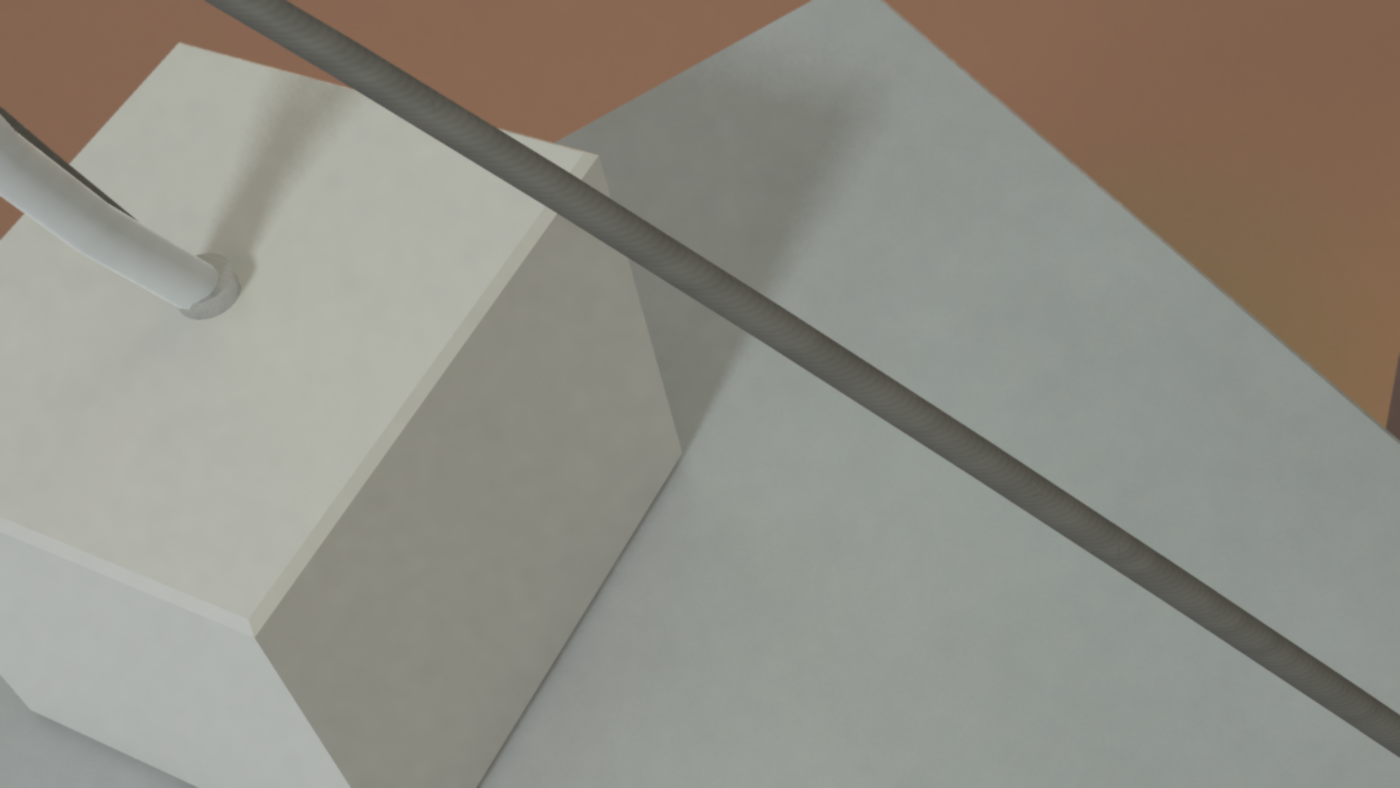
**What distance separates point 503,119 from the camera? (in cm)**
167.4

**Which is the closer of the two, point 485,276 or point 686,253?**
point 686,253

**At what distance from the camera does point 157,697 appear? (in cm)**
41.4

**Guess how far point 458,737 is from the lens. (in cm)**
43.1

